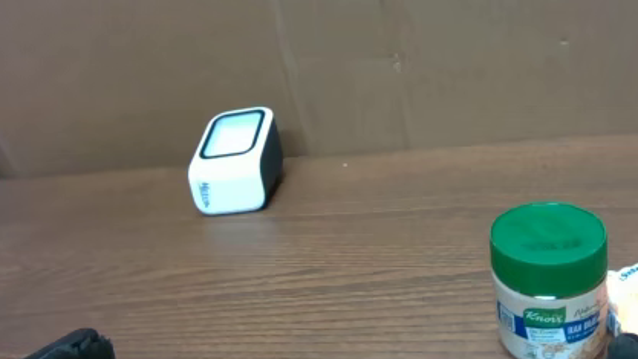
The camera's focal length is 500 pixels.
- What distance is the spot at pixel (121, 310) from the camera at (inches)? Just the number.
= 18
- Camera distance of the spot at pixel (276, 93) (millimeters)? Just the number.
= 682
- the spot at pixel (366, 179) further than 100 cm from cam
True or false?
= false
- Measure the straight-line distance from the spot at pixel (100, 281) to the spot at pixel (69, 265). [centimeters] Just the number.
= 7
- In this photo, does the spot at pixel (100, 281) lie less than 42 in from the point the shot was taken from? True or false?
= true
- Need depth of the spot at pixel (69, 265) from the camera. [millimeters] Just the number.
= 576
